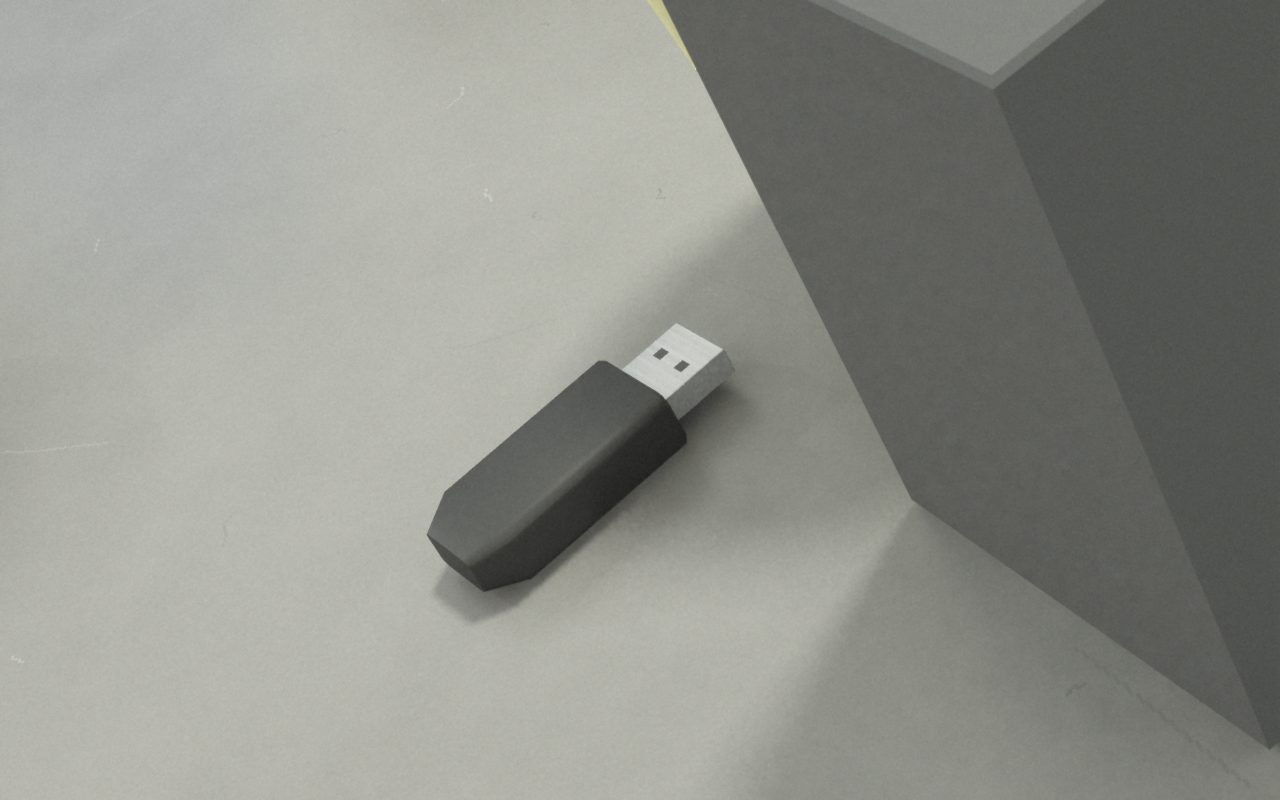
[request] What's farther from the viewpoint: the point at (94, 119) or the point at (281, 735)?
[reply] The point at (94, 119).
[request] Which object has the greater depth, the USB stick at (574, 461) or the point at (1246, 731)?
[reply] The USB stick at (574, 461).
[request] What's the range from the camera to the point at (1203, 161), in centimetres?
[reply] 27 centimetres.
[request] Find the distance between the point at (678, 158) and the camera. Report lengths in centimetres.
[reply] 44 centimetres.
